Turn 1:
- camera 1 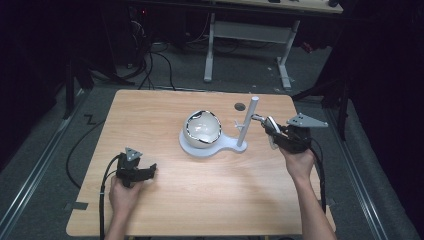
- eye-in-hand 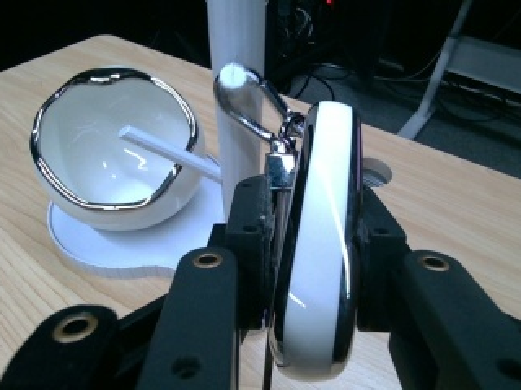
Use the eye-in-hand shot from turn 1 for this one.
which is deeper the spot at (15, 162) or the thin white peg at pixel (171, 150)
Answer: The spot at (15, 162).
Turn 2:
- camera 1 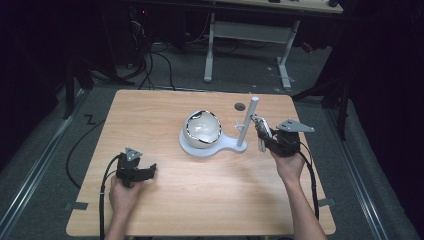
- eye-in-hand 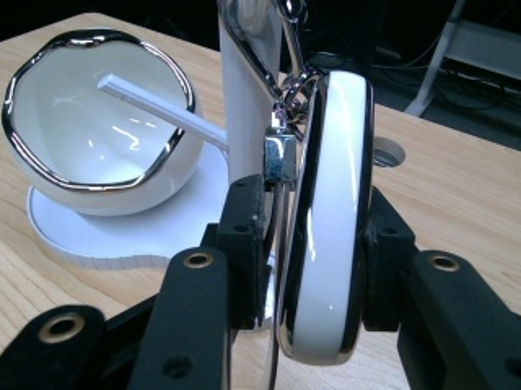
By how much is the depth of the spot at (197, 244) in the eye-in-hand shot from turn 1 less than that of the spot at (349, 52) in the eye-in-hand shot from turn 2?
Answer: 1.423 m.
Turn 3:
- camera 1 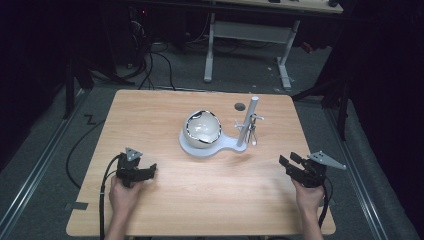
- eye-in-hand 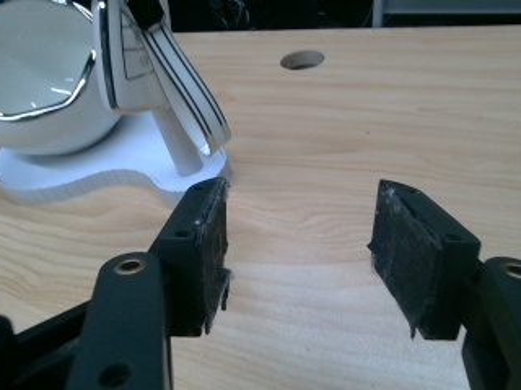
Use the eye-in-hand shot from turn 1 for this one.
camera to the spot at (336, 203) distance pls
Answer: Around 0.081 m.
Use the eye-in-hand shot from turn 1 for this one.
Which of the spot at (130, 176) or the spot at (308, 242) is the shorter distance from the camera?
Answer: The spot at (308, 242).
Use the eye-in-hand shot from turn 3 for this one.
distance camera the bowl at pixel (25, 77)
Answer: Around 0.322 m.
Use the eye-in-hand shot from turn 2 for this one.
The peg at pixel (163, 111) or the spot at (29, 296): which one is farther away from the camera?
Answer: The spot at (29, 296).
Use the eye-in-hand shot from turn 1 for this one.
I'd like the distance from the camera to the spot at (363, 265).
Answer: Around 0.078 m.
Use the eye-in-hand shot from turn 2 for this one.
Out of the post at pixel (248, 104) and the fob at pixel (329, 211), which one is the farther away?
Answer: The post.
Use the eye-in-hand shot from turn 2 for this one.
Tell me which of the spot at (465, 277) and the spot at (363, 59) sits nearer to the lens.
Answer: The spot at (465, 277).
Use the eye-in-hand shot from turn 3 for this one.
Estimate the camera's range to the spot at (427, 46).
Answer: Around 0.367 m.
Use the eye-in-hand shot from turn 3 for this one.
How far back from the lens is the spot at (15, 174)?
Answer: Around 0.308 m.
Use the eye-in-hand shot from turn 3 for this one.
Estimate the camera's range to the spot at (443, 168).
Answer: Around 0.239 m.
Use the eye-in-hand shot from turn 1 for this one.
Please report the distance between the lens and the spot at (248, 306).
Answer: Around 0.080 m.
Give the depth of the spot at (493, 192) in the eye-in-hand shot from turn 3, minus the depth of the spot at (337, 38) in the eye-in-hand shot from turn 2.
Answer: -1.556 m.
